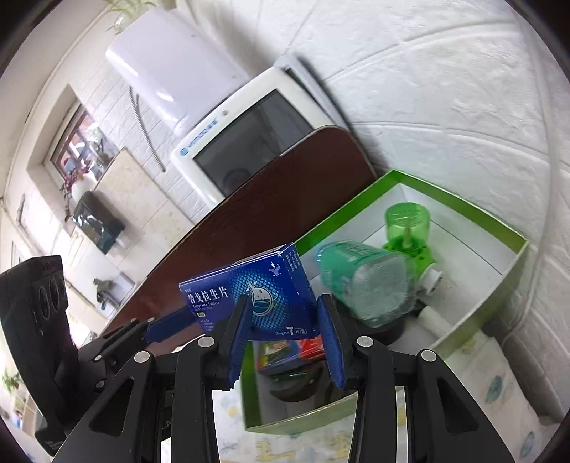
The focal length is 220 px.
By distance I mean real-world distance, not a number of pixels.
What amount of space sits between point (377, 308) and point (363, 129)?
0.226 meters

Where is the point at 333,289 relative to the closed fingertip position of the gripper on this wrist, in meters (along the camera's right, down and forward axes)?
(0.046, 0.007, 0.072)

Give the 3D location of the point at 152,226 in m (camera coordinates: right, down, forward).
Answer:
(-0.517, -0.066, 0.757)

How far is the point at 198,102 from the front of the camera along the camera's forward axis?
0.873ft

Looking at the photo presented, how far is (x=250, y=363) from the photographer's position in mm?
209

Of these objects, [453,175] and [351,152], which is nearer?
[453,175]

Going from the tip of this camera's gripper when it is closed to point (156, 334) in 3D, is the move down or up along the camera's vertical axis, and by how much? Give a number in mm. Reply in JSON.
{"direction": "down", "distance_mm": 41}

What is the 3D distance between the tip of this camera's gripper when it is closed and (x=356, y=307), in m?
0.071

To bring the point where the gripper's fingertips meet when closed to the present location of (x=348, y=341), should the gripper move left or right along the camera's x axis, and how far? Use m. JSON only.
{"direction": "right", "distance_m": 0.025}

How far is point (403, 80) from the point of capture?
0.121 m

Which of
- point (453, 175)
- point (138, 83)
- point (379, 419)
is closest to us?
point (379, 419)

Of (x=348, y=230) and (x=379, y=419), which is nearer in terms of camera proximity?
(x=379, y=419)

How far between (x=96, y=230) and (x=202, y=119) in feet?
2.385

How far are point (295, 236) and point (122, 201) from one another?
77.2 cm

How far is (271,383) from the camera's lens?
200mm

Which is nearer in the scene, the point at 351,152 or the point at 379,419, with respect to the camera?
the point at 379,419

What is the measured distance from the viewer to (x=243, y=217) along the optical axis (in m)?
0.269

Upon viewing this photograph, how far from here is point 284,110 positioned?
26.1 centimetres

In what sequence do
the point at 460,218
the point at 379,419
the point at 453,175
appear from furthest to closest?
1. the point at 460,218
2. the point at 453,175
3. the point at 379,419

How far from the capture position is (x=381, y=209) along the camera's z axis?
0.279 meters

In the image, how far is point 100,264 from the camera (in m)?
0.768

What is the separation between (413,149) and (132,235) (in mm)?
950

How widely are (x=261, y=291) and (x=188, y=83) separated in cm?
32.5

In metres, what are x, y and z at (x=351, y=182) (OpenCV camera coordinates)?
(0.087, -0.078, 0.265)

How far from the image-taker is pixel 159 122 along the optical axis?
0.590 m

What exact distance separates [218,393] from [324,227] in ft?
0.934

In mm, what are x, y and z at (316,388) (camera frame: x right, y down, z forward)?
(31, 135, 171)
